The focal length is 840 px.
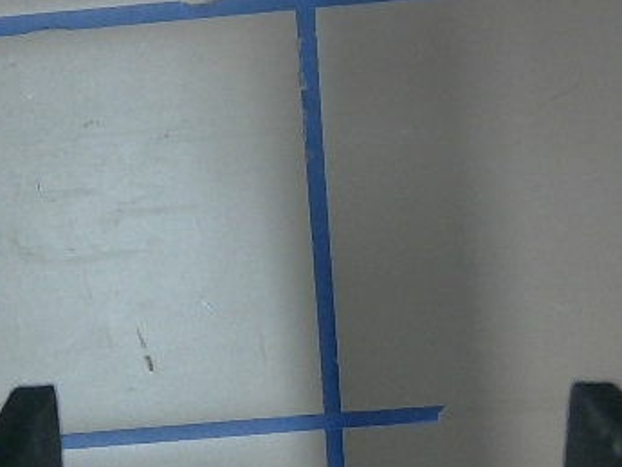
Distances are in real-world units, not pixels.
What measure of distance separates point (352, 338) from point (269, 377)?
52 mm

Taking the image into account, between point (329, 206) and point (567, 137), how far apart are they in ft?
0.428

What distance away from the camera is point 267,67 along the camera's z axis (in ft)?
1.432

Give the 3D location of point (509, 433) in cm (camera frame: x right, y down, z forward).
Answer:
(11.3, 11.5, 49.8)

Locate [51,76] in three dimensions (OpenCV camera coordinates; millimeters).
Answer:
(-136, -82, 431)

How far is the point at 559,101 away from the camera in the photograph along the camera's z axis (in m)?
0.450

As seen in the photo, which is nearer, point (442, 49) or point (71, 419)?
point (442, 49)

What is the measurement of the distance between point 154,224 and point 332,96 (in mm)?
118

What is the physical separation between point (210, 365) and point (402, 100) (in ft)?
0.597

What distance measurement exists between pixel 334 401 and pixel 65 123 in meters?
0.216

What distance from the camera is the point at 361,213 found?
460 millimetres

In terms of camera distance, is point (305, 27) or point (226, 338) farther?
point (226, 338)

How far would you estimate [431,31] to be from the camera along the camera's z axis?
43.6 centimetres

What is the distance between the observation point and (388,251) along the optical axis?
46.6 cm

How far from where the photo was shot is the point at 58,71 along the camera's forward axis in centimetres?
43.1

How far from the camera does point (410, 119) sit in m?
0.448

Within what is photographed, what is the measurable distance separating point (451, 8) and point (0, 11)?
23.2cm

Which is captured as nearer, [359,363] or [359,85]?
[359,85]

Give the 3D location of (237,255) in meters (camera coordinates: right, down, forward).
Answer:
(-0.041, 0.012, 0.462)

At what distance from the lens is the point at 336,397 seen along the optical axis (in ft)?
1.598

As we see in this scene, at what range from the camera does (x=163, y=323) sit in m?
0.470
